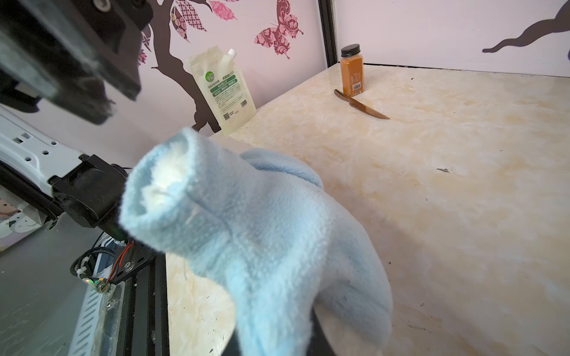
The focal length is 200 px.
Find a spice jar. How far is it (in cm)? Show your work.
Position in the image: (351, 62)
Edge pixels: (341, 71), (363, 69)
Apparent size = sqrt((363 - 341)^2 + (71 - 69)^2) = 22 px
Physical size: about 5.2 cm
Depth = focal length * physical size / apparent size = 200 * 5.2 / 22 = 47.3 cm
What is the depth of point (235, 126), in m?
0.600
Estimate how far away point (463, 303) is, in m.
0.179
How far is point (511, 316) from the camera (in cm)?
16.5
